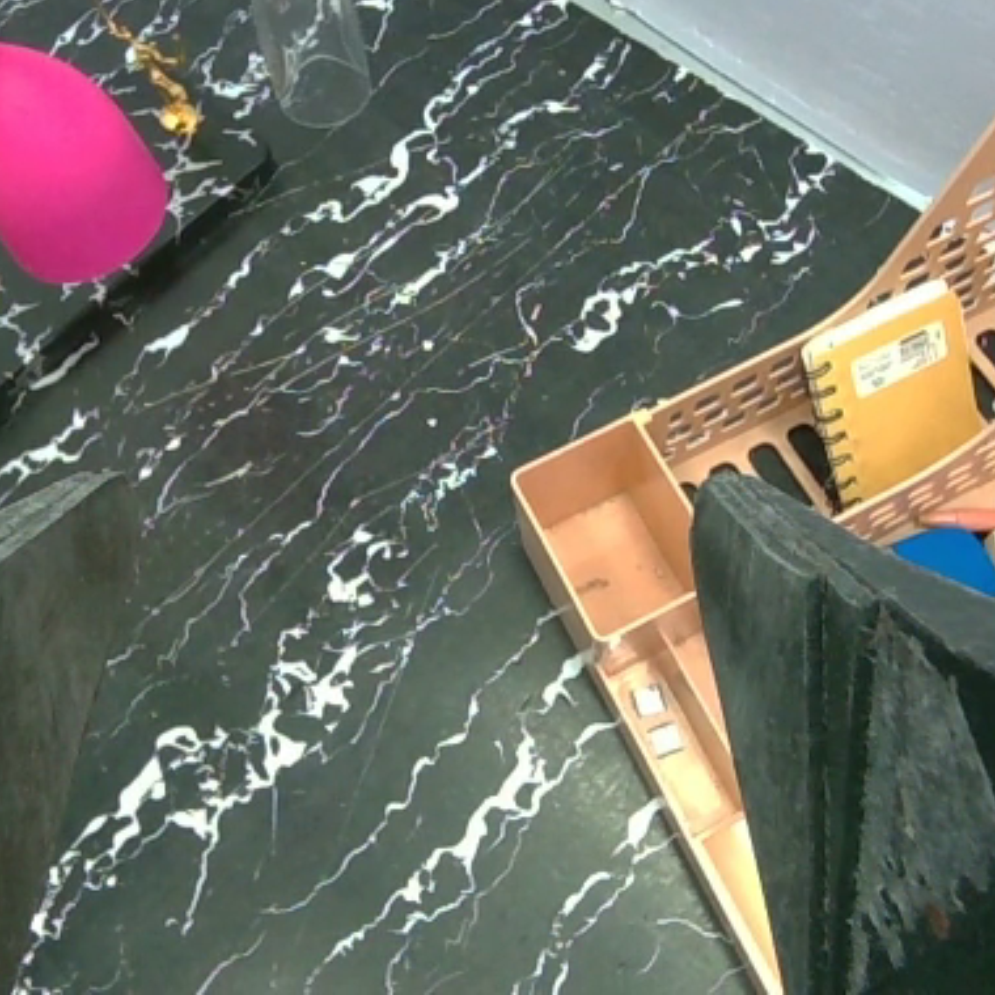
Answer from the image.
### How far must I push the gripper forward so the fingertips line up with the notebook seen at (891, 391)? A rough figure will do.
Looks like 21 cm.

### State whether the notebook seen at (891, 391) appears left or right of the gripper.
Confirmed: right.

